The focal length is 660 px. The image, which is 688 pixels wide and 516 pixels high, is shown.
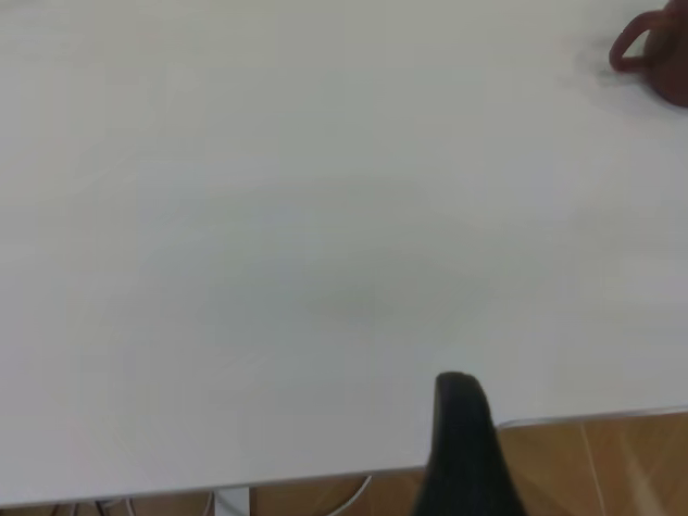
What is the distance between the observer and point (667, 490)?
1298 mm

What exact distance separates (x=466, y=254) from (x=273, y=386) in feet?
0.583

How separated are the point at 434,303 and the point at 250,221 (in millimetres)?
160

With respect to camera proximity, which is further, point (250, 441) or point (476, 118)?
point (476, 118)

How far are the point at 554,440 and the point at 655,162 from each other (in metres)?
0.942

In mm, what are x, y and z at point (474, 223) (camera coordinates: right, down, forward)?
(103, -28, 525)

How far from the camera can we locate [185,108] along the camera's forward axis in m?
0.583

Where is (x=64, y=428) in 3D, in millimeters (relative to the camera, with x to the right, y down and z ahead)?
(-195, 119, 470)

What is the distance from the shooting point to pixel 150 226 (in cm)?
53.5

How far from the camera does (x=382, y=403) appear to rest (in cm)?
46.8

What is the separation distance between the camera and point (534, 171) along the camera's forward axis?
1.780 feet

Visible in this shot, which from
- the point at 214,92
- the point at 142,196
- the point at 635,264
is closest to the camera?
the point at 635,264

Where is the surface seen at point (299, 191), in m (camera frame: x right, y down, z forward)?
(-0.036, -0.054, 0.543)

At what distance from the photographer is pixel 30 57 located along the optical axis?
614 mm

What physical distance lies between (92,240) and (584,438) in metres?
1.132

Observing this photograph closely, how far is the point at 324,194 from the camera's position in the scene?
1.776 feet

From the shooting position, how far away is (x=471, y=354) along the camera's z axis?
0.480m

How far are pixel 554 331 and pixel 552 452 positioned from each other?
0.958 m

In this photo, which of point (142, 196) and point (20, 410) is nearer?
point (20, 410)

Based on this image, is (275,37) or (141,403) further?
(275,37)

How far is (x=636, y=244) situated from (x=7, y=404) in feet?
1.568

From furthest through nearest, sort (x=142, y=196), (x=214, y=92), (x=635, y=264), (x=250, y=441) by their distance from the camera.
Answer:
1. (x=214, y=92)
2. (x=142, y=196)
3. (x=635, y=264)
4. (x=250, y=441)

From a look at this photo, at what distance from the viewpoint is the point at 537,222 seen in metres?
0.523
